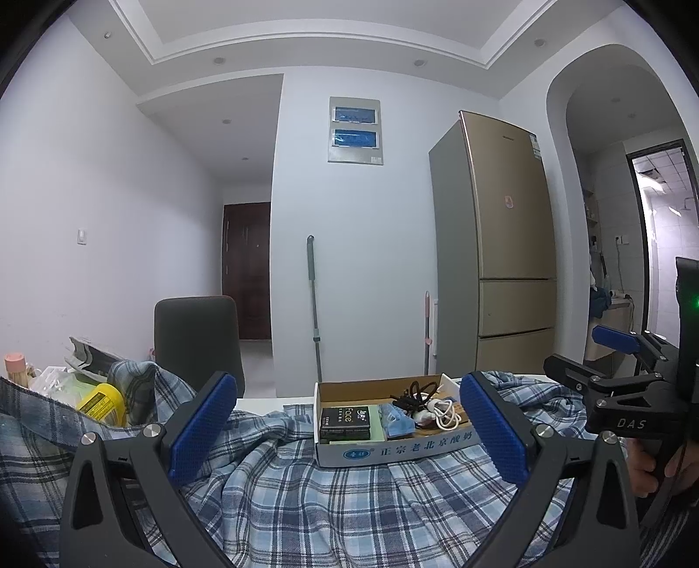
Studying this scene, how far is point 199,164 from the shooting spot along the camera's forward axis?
2752 millimetres

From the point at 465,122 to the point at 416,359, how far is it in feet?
4.380

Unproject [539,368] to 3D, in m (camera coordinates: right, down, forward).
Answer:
(0.997, 0.388, 1.110)

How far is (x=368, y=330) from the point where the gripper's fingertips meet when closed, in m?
1.392

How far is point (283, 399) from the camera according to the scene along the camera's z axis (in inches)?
19.01

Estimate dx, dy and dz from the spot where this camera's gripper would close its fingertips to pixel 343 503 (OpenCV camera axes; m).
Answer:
(-0.005, 0.182, 0.086)

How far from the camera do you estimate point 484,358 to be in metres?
1.069

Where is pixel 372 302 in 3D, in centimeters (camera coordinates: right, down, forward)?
(13.1, 4.1, 150.5)

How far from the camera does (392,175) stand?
4.868ft

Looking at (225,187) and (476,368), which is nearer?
(476,368)

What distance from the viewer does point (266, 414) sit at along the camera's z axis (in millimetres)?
390

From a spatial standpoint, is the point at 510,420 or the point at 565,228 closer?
the point at 510,420

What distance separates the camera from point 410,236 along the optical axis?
4.964 ft

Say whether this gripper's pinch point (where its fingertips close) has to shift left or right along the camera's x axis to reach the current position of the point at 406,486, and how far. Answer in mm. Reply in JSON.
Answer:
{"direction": "right", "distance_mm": 64}

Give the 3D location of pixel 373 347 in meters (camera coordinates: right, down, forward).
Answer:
(0.139, 0.299, 1.516)

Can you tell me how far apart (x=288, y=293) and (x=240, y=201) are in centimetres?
314.2

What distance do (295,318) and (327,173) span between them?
85.1 centimetres

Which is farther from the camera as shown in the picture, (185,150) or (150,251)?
(185,150)

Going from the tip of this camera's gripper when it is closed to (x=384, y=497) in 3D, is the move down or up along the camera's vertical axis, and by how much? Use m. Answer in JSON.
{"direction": "down", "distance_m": 0.181}

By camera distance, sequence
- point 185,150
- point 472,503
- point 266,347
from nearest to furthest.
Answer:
point 472,503 < point 185,150 < point 266,347

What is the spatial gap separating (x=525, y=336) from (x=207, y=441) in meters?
1.353

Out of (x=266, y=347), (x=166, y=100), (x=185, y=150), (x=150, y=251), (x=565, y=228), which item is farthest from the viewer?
(x=266, y=347)

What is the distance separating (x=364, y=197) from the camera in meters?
1.475

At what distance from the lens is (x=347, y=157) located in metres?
1.446

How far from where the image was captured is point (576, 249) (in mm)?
1185

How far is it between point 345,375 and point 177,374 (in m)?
0.922

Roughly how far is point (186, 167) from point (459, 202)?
2899mm
